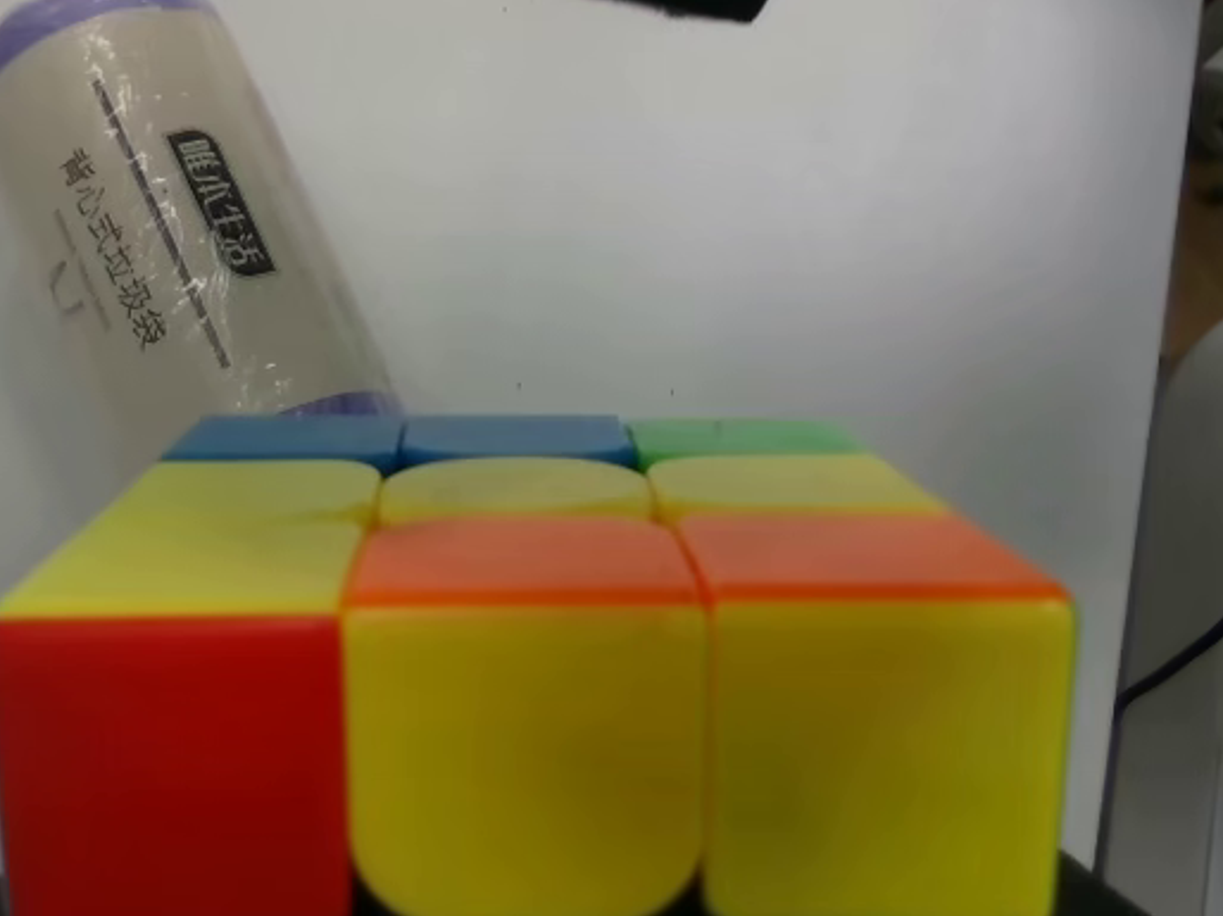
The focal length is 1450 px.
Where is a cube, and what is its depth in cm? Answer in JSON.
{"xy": [522, 648], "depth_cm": 7.2}
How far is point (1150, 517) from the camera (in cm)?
37.8
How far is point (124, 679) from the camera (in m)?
0.072
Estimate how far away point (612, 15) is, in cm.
36.3
